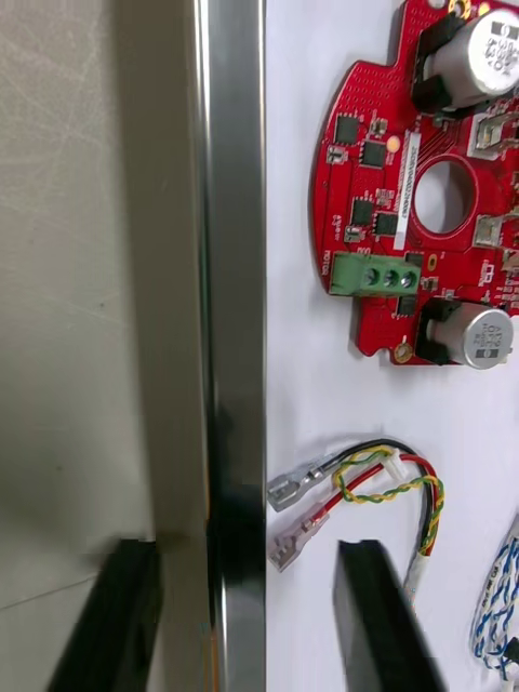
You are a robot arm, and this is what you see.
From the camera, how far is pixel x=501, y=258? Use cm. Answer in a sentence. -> The depth of pixel x=501, y=258 is 12.9 cm.
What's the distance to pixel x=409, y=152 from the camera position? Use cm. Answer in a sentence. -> The camera sees pixel x=409, y=152 at a depth of 11.2 cm.
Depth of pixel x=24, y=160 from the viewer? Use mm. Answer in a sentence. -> Pixel x=24, y=160 lies at roughly 76 mm from the camera.
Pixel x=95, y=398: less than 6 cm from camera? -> no
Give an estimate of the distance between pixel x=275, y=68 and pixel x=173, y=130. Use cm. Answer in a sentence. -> As the crow flies, pixel x=275, y=68 to pixel x=173, y=130 is 2.8 cm.
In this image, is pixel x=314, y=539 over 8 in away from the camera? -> no
